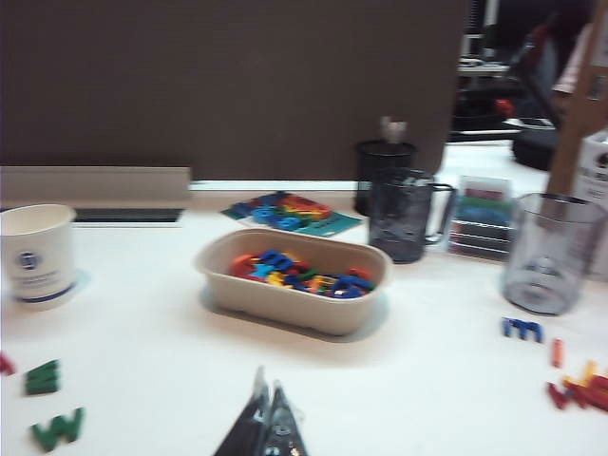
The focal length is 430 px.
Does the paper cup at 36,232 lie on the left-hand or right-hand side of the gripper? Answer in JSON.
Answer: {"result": "left"}
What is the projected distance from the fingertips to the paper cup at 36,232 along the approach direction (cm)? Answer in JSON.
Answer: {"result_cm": 25.6}
